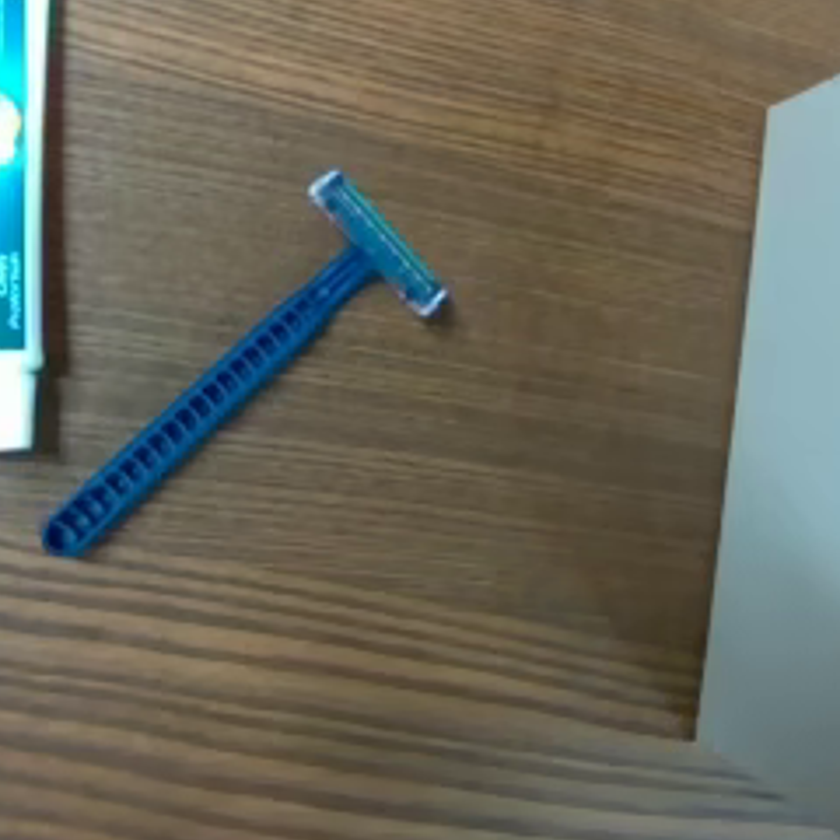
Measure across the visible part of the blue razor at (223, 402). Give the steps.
Physical size ≈ 11.0 cm
Edges: (71, 555), (395, 231)
Size in pixels = √((395 − 71)² + (555 − 231)²) = 458 px
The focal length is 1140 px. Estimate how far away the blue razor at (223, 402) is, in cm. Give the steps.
Distance = focal length × physical size ÷ size in pixels = 1140 × 11.0 ÷ 458 = 27.4 cm
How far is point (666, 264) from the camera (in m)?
0.327
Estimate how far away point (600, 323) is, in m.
0.319
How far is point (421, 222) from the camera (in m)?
0.308
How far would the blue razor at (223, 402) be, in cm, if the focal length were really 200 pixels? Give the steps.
Distance = focal length × physical size ÷ size in pixels = 200 × 11.0 ÷ 458 = 4.8 cm
